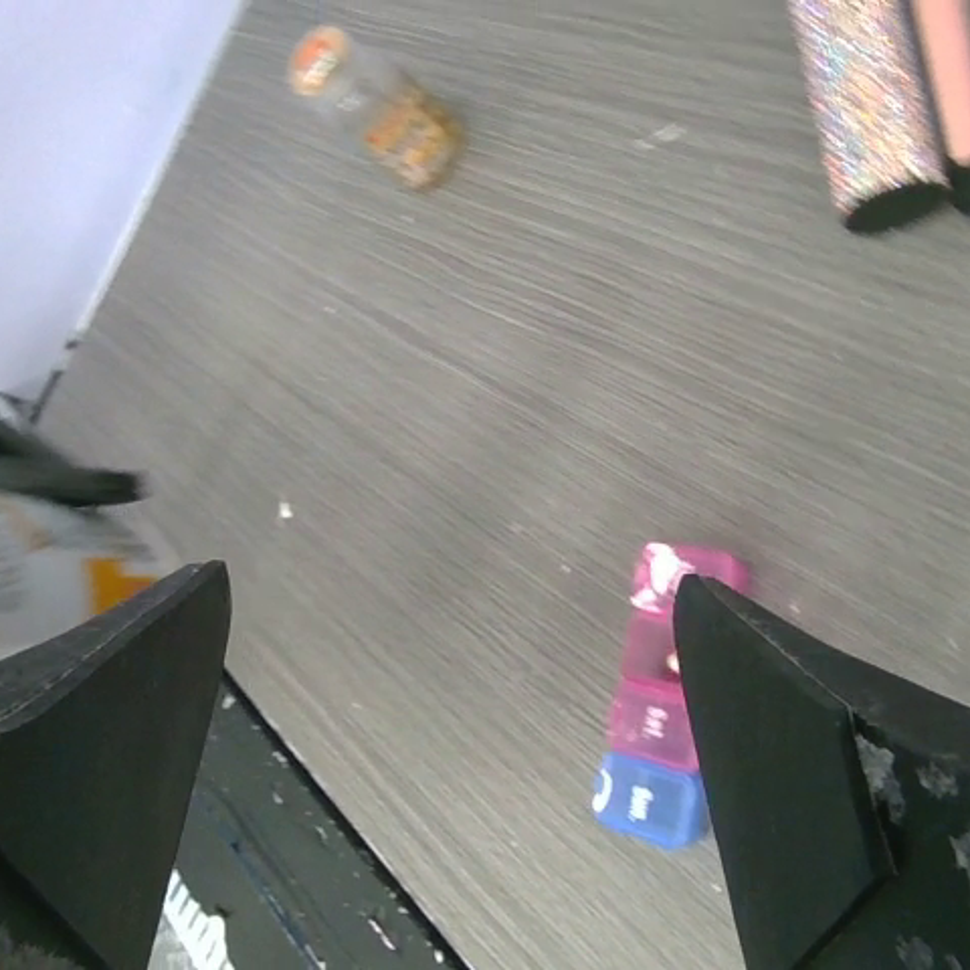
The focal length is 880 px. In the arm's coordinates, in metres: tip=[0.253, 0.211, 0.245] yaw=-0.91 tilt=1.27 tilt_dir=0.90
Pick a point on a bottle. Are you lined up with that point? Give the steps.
Bottle: at (370, 100)
Where the gripper would land, going straight down: (814, 686)
Offset right in the image ≈ -0.170 m
Offset up in the image ≈ 0.302 m
Image right, in the arm's axes = (cos(yaw), sin(yaw)) = (cos(-0.91), sin(-0.91)) = (0.614, -0.790)
Image up, in the arm's axes = (-sin(yaw), cos(yaw)) = (0.790, 0.614)
Move = offset right · image right + offset up · image up = -0.170 · (0.614, -0.790) + 0.302 · (0.790, 0.614) = (0.134, 0.320) m
Goal = tip + move = (0.253, 0.211) + (0.134, 0.320) = (0.387, 0.531) m
Length of the move = √(0.134² + 0.320²) = 0.347 m
Lined up (within 0.02 m)? 0.347 ≥ 0.02, so no
